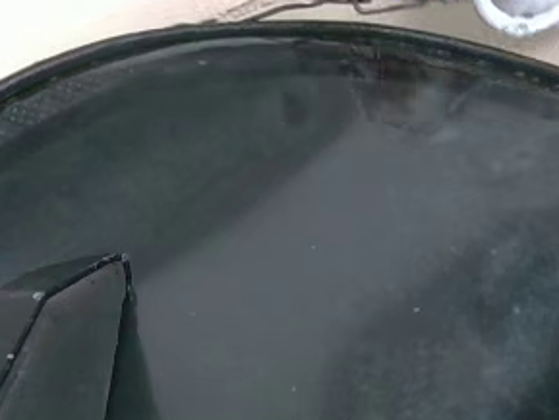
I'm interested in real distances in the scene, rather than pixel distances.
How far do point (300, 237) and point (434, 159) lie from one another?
28 millimetres

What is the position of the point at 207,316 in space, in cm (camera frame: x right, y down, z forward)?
(-0.9, 1.4, 10.3)

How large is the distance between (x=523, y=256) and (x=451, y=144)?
0.077 ft

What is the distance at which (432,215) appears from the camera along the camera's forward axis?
0.377ft

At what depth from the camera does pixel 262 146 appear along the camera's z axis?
0.404 feet

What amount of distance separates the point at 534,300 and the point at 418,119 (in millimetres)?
38

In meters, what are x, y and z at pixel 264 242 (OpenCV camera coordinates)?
(-0.002, 0.005, 0.110)

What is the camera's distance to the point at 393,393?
99 millimetres

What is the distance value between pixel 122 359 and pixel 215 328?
0.52 inches

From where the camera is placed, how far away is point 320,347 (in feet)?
0.33

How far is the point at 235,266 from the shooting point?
108mm

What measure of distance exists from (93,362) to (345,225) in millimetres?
41

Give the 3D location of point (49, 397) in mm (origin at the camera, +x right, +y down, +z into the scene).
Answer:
(-22, 18, 75)

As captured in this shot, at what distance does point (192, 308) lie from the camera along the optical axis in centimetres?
10.4

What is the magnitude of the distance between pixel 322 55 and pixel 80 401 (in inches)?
2.95

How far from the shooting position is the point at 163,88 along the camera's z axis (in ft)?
0.41

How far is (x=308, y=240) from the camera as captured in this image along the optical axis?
0.362ft

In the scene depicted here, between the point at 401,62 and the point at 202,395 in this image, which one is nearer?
the point at 202,395

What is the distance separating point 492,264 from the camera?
0.11m
